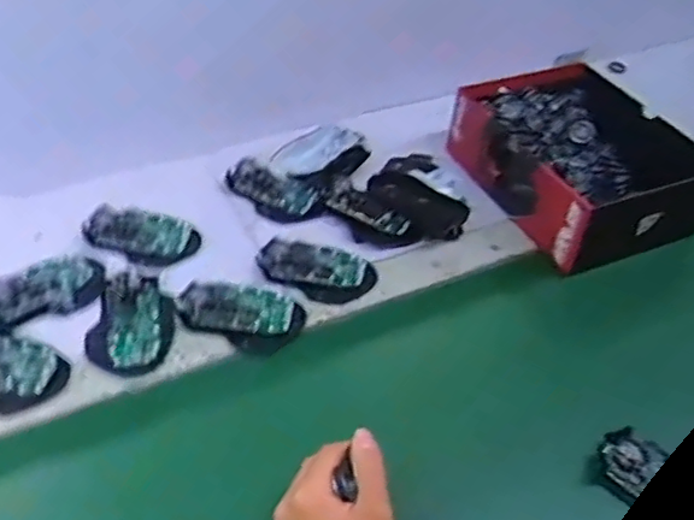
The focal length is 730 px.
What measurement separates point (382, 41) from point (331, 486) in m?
0.863

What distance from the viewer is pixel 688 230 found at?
2.527 ft

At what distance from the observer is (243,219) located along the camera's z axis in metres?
0.769

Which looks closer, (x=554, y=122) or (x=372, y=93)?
(x=554, y=122)

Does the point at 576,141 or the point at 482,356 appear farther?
the point at 576,141

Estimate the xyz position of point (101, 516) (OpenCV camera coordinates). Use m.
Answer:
(-0.186, 0.195, 0.551)

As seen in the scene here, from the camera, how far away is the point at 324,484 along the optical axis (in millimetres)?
488

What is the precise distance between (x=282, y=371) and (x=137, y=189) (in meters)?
0.279

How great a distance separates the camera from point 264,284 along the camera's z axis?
0.706m

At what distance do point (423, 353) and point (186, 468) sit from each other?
9.79 inches

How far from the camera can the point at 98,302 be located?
666 millimetres

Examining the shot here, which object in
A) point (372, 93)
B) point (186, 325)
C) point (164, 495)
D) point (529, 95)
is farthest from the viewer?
point (372, 93)

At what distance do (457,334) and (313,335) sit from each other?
14.1cm

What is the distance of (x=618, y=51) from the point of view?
3.355 ft

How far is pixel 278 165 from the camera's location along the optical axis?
2.608 feet

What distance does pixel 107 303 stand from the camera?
0.673 metres

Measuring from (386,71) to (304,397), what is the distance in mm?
692

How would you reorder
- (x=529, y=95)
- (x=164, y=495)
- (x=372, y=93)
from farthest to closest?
1. (x=372, y=93)
2. (x=529, y=95)
3. (x=164, y=495)

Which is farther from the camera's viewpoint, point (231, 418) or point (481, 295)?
point (481, 295)

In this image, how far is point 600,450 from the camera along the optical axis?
0.596m

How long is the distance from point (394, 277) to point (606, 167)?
31.4 centimetres

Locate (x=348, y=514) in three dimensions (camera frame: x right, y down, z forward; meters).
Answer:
(0.001, 0.165, 0.475)

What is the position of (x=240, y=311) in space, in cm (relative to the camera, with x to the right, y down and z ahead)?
(-9.6, 4.6, 66.0)
